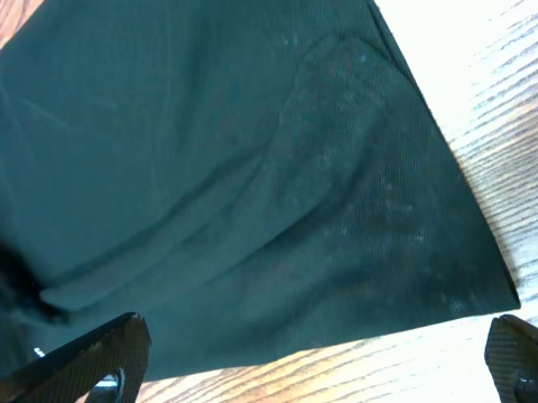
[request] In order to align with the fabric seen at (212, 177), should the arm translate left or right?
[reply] left
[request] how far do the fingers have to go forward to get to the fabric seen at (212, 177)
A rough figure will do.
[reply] around 14 centimetres
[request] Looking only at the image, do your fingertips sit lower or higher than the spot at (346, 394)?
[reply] higher
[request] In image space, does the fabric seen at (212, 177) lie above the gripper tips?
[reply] yes
